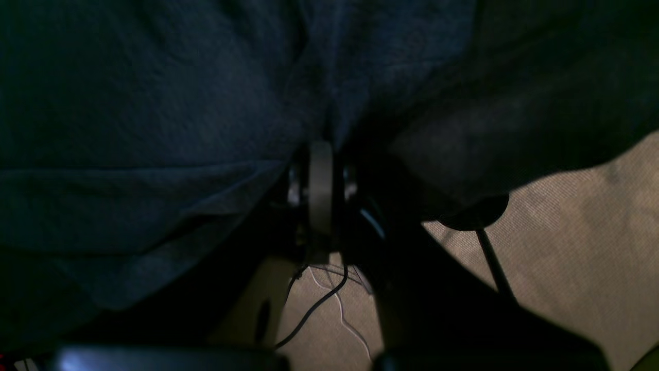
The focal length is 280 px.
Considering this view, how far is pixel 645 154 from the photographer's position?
682mm

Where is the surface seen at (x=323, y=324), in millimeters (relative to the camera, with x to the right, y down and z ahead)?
(-27, 578, 1173)

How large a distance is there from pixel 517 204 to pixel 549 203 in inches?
3.10

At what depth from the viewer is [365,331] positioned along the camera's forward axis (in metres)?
1.116

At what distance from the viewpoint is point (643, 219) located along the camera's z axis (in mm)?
723

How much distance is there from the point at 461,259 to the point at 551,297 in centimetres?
28.1

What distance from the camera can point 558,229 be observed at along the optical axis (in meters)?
0.794

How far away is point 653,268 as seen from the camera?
2.468 feet

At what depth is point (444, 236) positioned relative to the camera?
89.7cm

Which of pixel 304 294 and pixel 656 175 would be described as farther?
pixel 304 294

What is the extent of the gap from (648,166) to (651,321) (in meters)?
0.474

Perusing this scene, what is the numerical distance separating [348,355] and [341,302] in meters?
0.273

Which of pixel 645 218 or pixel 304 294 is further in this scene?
pixel 304 294

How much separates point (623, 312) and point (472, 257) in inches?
17.29

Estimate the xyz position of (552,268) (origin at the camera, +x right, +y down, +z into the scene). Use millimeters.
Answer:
(662, 246, 832)

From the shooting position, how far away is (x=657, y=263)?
0.746m

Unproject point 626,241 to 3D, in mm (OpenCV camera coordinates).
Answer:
(803, 150, 750)

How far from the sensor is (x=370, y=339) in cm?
112.3

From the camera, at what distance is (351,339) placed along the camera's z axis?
3.784 ft

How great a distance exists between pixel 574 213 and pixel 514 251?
0.188 meters
